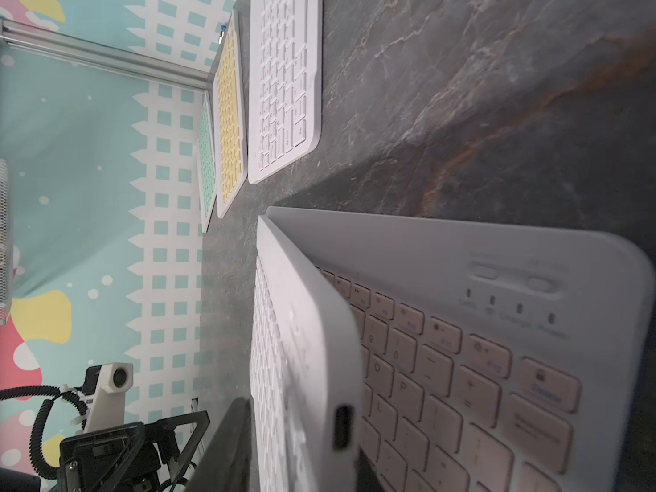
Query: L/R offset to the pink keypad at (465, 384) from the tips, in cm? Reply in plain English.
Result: About 7 centimetres to the right, I think.
